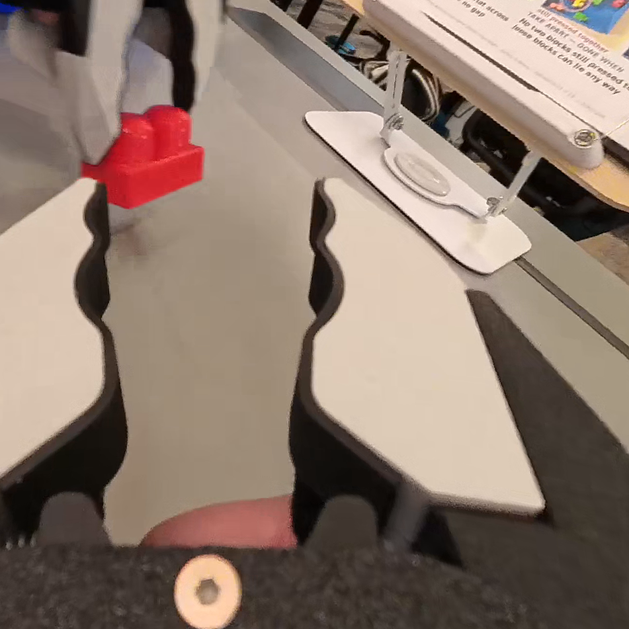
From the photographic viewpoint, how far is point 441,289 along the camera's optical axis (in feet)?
0.320

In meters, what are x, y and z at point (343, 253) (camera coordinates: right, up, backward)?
(0.005, 0.013, -0.102)

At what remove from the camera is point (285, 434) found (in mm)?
250

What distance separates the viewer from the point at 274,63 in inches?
22.84

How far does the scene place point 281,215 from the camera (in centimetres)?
36.8

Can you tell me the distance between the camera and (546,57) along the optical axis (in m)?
0.387

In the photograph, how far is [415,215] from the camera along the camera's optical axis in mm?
477

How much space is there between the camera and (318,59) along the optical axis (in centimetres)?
67.7

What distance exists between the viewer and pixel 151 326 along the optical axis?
0.795ft

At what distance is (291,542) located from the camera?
0.704 ft

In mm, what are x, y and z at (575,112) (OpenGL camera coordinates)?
(170, 142, -378)
